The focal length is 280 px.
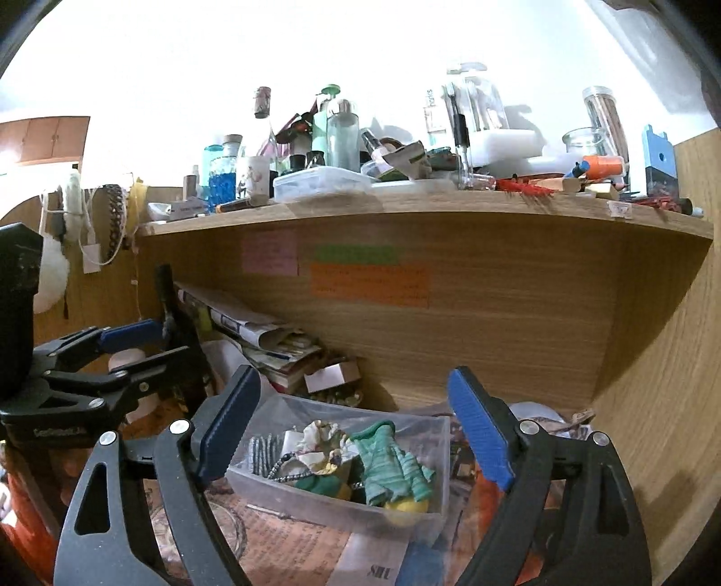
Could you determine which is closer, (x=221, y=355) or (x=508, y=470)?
(x=508, y=470)

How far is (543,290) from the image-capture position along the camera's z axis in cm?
33.7

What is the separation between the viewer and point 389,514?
197mm

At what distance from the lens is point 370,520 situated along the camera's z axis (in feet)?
0.685

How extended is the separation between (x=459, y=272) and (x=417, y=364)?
6.59 inches

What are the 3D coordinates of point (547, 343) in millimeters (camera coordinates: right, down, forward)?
(296, 68, 348)

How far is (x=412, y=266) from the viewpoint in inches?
16.34

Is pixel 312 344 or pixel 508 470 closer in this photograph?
pixel 508 470

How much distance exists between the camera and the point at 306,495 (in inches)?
8.61

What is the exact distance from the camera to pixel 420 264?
40.9 centimetres

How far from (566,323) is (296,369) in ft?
1.432

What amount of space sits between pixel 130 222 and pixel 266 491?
0.443 meters

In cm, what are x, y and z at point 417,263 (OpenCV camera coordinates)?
(9.6, -5.2, 41.1)

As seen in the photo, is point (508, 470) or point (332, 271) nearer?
point (508, 470)

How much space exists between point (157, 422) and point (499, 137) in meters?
0.618

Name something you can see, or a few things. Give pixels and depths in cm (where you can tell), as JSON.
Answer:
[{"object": "mint green striped cloth", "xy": [392, 463], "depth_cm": 24.1}, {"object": "white patterned scrunchie", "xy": [321, 439], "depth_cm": 30.2}, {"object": "clear plastic box", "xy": [287, 493]}, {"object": "cluttered shelf", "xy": [404, 202], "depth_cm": 18.8}]

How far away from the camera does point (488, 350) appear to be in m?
0.393

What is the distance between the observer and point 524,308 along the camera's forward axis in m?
0.355
